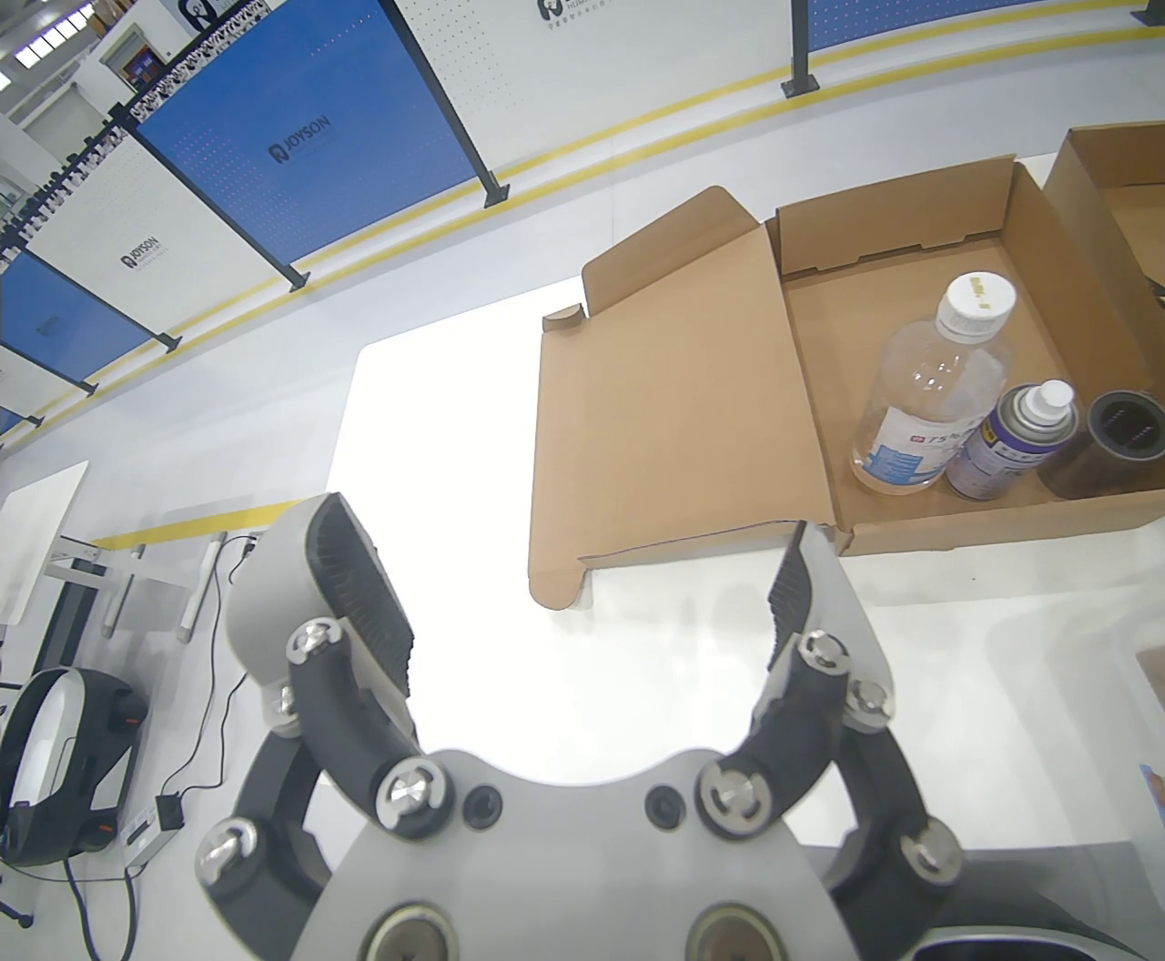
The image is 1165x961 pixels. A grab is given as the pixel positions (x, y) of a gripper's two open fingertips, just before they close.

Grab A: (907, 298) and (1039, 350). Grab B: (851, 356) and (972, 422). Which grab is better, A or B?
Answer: A

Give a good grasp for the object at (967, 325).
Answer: [[883, 325], [1040, 349]]

